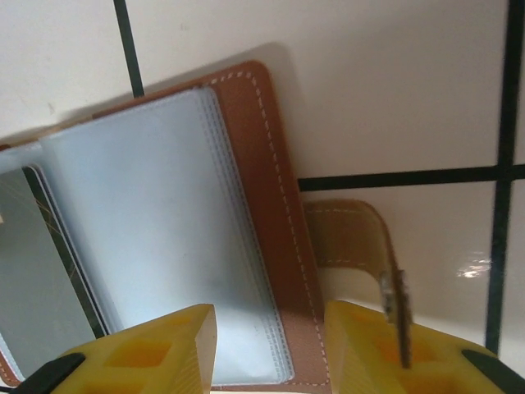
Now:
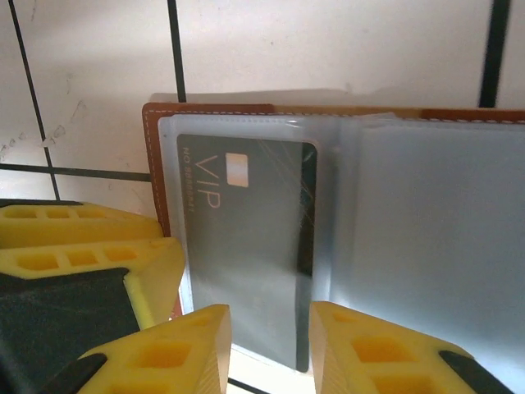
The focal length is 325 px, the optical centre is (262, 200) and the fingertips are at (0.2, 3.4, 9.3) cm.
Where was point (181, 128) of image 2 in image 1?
out of view
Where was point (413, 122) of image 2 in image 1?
[88, 123]
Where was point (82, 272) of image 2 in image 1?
out of view
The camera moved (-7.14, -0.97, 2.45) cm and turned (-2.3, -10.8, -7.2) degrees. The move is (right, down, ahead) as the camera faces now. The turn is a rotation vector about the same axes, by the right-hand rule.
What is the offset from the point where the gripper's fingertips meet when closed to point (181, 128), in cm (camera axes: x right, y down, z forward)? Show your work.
In image 1: out of view, so can't triangulate
Estimated depth ≈ 11.6 cm
Right of the camera = (x - centre x) × depth / focal length = (181 - 262) × 11.6 / 325 = -2.9 cm
Down from the camera = (y - centre y) × depth / focal length = (128 - 200) × 11.6 / 325 = -2.6 cm
Offset = (right, down, depth) - fingertips = (-2.9, -2.6, 11.6) - (0.2, 3.4, 9.3) = (-3.1, -6.0, 2.3) cm
Would the fingertips close on that exact spot? no
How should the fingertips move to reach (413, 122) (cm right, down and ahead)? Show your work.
In image 1: (88, 123)
Lens distortion: small
Corrected for the turn = (88, 123) rotated by (2.3, 10.8, 7.2) degrees = (170, 99)
Shift in x = 170 - 413 = -243 px
Pixels from centre = 170 - 262 = -92 px
Depth = (focal length × move right - pixels from centre × move ahead) / shift = (325 × (-7.14) - (-92) × 2.45) / (-243) = (-2320.5 - (-225.4)) / (-243) = -2095.1 / (-243) = 8.6 cm
Right of the camera = (x - centre x) × depth / focal length = (413 - 262) × 8.6 / 325 = 4.0 cm
Down from the camera = (y - centre y) × depth / focal length = (122 - 200) × 8.6 / 325 = -2.1 cm
Offset = (right, down, depth) - fingertips = (4.0, -2.1, 8.6) - (0.2, 3.4, 9.3) = (3.8, -5.5, -0.7) cm
Would the fingertips close on that exact spot? no
